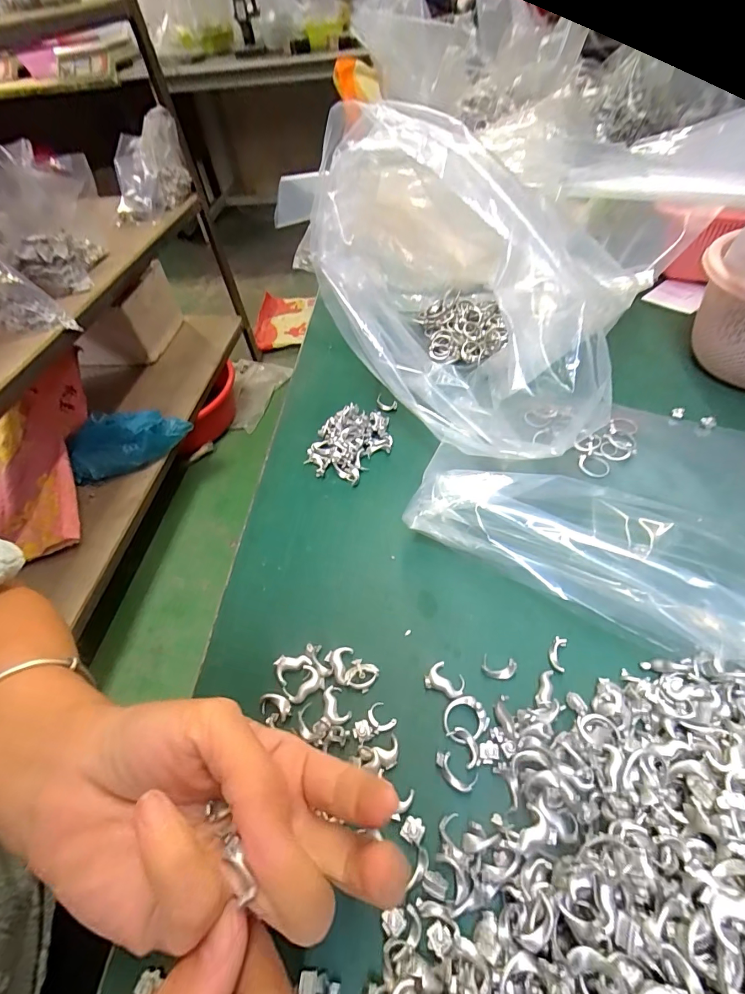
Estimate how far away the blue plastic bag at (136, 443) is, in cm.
104.7
